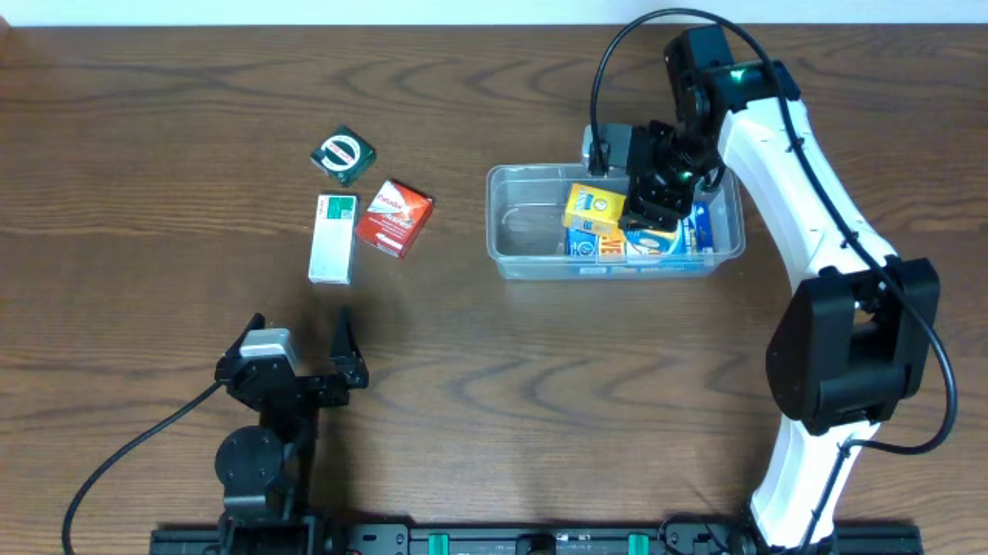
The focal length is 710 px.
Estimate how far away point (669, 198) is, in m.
0.763
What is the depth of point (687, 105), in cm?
63.1
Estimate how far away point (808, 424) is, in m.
0.537
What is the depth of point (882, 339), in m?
0.516
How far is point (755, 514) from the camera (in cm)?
68.6
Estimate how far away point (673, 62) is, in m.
0.706
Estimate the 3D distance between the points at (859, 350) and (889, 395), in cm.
4.1
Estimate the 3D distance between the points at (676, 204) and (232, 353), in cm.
49.1
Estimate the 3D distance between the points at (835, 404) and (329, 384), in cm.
44.5
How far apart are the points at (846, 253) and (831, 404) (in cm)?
11.1
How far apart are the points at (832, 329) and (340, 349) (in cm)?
44.7
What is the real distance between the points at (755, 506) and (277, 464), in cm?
45.2
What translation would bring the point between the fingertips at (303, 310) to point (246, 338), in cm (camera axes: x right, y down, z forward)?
-5.0, 2.7, -3.5
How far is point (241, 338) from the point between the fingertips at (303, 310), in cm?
7.0
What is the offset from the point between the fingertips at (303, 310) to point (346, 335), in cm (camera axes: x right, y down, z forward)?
5.6, 2.3, -4.4
